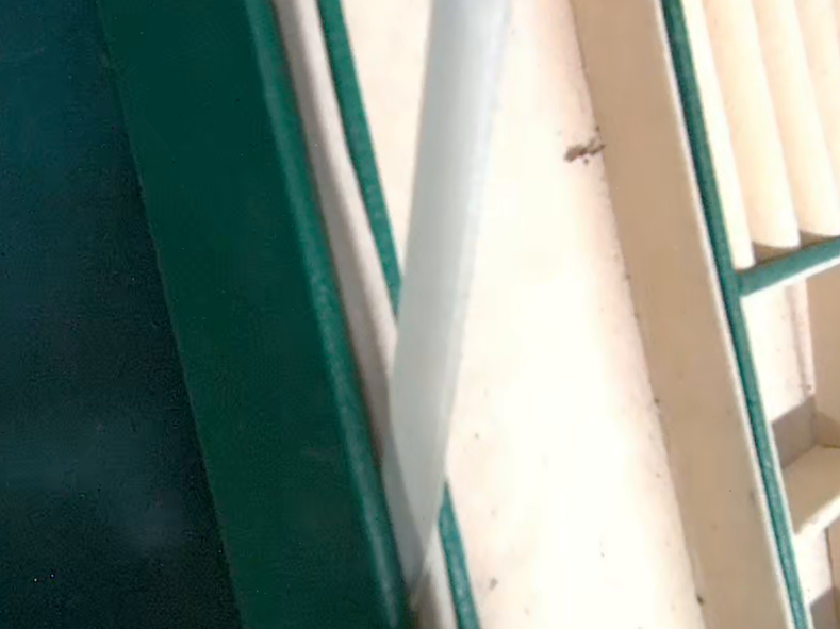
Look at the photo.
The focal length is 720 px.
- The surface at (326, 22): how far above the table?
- 6.7 centimetres
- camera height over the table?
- 13.2 centimetres
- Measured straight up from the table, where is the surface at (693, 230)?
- 6.3 centimetres
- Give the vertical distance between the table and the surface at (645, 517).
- 5.1 centimetres
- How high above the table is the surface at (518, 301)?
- 5.0 centimetres
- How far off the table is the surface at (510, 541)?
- 5.0 centimetres
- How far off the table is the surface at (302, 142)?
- 6.3 centimetres
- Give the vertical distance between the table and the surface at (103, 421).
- 0.0 centimetres
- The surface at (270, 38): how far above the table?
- 6.2 centimetres
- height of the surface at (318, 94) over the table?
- 6.6 centimetres
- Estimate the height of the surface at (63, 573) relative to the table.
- 0.0 centimetres
